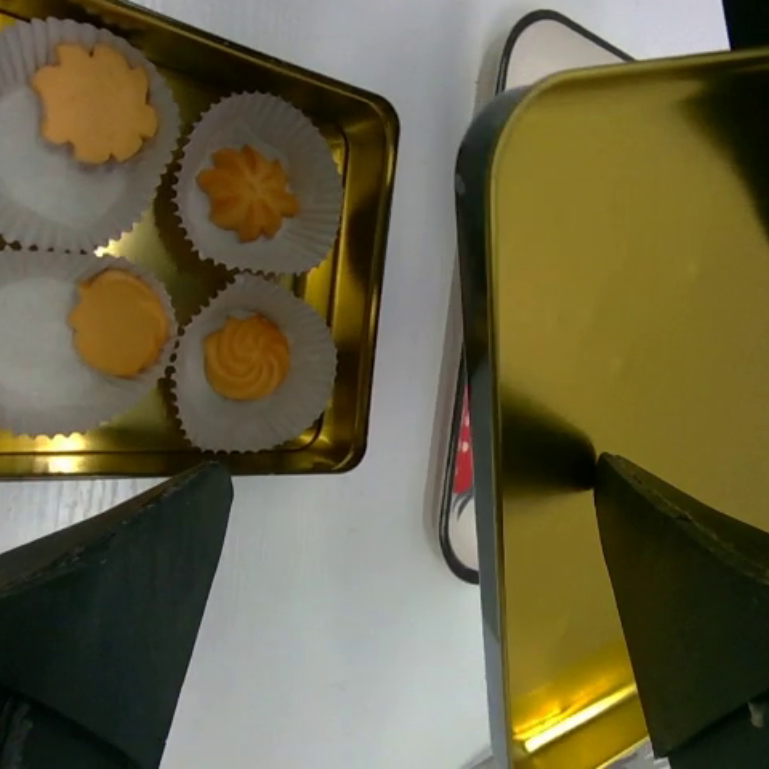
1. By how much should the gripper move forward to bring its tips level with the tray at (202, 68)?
Approximately 183 millimetres.
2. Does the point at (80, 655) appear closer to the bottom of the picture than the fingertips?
Yes.
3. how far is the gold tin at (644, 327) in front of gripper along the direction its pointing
I'd say 18 millimetres.
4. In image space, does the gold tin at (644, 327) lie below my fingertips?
No.
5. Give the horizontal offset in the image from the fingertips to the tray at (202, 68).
About 87 millimetres to the left.
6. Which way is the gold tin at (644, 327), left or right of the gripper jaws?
Right.
